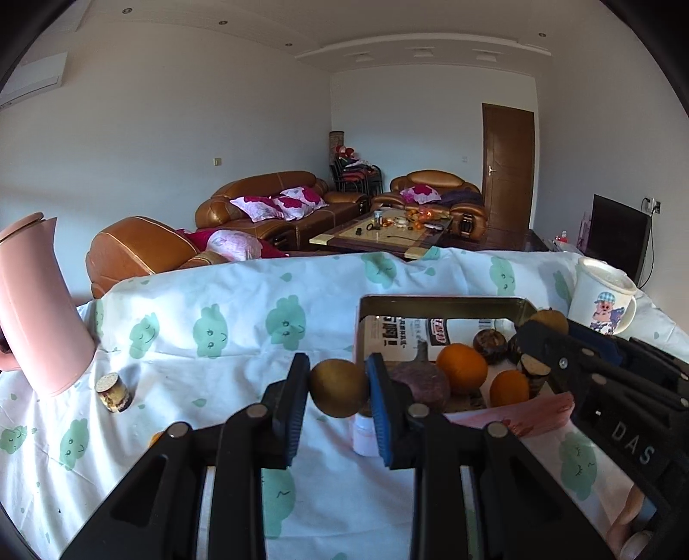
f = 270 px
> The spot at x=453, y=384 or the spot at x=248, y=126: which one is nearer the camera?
The spot at x=453, y=384
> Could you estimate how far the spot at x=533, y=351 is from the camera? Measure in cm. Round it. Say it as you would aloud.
Eleven centimetres
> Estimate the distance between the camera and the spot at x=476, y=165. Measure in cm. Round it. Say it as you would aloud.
Three hundred thirty-eight centimetres
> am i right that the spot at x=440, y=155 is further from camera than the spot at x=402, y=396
Yes
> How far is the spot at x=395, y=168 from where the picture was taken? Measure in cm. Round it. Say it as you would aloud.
Three hundred ninety-five centimetres
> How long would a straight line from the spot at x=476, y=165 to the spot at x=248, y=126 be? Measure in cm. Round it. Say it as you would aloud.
Three hundred thirty-seven centimetres
